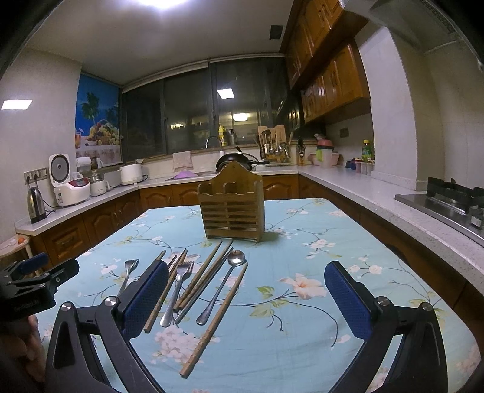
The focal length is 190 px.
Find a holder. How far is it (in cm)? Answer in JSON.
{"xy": [231, 208], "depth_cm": 42.9}
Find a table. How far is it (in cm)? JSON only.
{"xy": [318, 229], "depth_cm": 45.1}
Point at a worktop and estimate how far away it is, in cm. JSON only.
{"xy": [377, 196], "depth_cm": 50.2}
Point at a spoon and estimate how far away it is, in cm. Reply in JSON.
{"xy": [224, 281], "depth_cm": 29.6}
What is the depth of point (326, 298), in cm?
22.6
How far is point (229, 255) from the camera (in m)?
0.367
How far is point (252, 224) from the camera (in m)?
0.426
